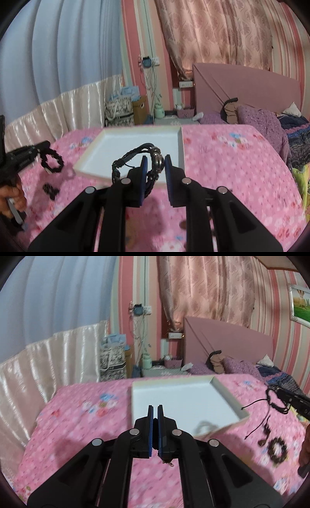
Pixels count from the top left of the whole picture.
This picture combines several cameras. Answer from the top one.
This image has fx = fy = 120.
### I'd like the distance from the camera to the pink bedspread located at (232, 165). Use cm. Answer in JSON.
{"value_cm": 26.5}

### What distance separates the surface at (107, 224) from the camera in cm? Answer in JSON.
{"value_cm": 3.9}

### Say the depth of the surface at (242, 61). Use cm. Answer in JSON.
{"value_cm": 92.2}

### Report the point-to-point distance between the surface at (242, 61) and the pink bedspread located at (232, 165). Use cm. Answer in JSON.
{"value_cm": 133.0}

